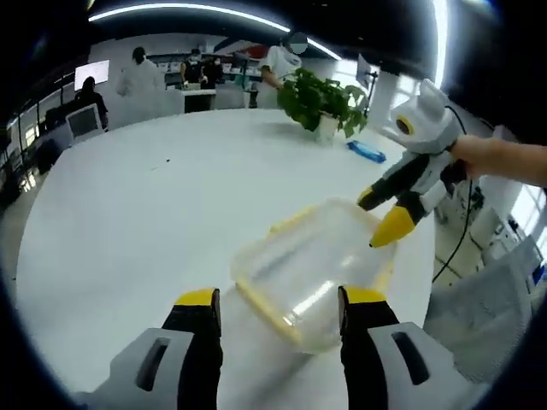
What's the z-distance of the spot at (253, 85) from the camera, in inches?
The camera is 153.8 in from the spot at (253, 85).

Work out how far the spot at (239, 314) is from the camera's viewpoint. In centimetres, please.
Close to 15.7 cm.

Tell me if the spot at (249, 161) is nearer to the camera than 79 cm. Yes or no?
yes

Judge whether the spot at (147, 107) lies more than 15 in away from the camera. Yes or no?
yes

